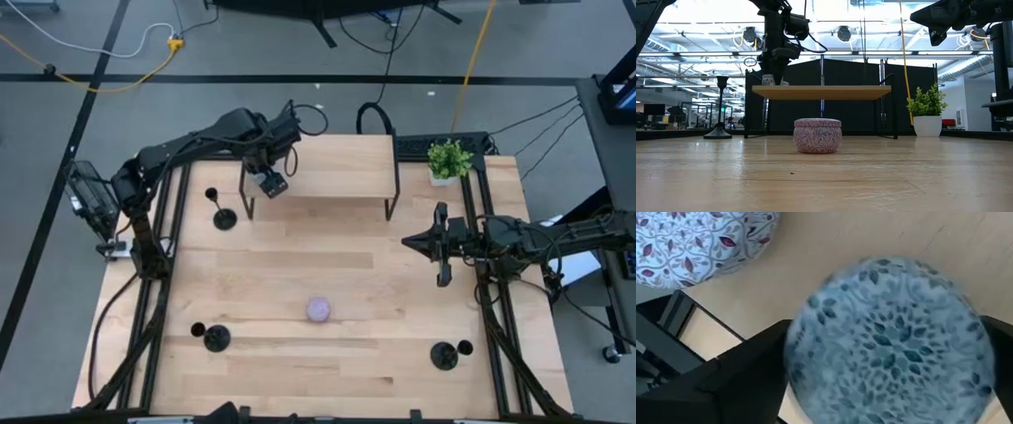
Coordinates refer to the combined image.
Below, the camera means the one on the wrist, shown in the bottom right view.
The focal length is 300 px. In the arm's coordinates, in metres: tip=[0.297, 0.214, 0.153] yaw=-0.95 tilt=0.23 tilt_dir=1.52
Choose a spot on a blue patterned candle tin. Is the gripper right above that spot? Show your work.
Blue patterned candle tin: at (890, 348)
Going straight down, the gripper lands at: (882, 328)
Error right in the image ≈ 0.005 m
Error up in the image ≈ 0.009 m (as if seen from straight overhead; perspective puts the point's pixel below the landing spot)
Image right, in the arm's axes = (cos(yaw), sin(yaw)) = (cos(-0.95), sin(-0.95)) = (0.582, -0.813)
Image up, in the arm's axes = (-sin(yaw), cos(yaw)) = (0.813, 0.582)
Move = error right × image right + error up × image up = 0.005 × (0.582, -0.813) + 0.009 × (0.813, 0.582) = (0.010, 0.001) m
Target = tip + move = (0.297, 0.214) + (0.010, 0.001) = (0.307, 0.215) m
Length of the move = √(0.010² + 0.001²) = 0.010 m
Lined up (within 0.02 m)? 0.010 < 0.02, so yes
